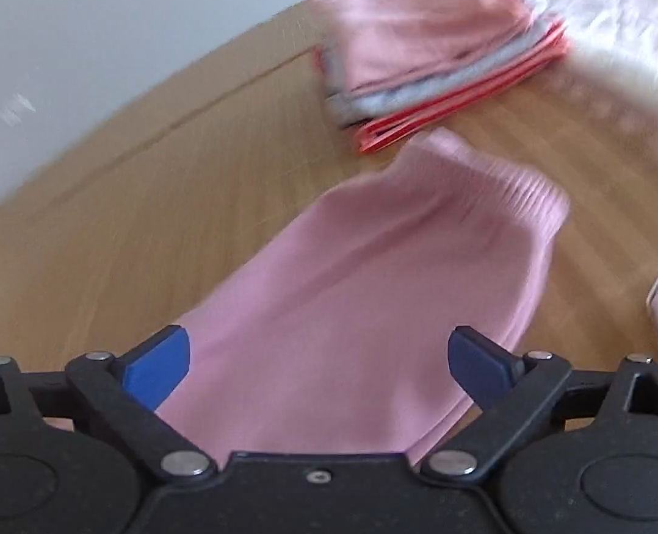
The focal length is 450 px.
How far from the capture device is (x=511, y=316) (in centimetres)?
18.3

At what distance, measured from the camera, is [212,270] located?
0.35 metres

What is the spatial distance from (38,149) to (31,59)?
15.92 inches

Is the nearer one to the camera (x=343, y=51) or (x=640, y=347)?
(x=640, y=347)

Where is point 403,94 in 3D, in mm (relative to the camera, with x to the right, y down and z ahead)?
(58, -132, 330)

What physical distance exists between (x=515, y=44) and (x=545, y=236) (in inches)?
7.99

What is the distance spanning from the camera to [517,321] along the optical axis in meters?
0.18

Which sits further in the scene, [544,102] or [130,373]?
[544,102]

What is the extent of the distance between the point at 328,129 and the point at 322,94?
0.386 feet

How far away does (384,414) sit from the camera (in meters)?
0.19

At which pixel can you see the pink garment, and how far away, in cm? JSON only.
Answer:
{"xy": [358, 301], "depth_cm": 23.8}

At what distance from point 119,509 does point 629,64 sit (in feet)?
1.31

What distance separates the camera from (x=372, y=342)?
219 millimetres

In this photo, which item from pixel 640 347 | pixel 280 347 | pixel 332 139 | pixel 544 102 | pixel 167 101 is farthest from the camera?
pixel 167 101

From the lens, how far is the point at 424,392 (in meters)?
0.19

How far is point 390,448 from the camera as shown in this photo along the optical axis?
0.579 feet

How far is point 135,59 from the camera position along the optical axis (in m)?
1.50

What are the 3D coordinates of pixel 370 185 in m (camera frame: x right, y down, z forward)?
(0.024, -0.046, 0.253)
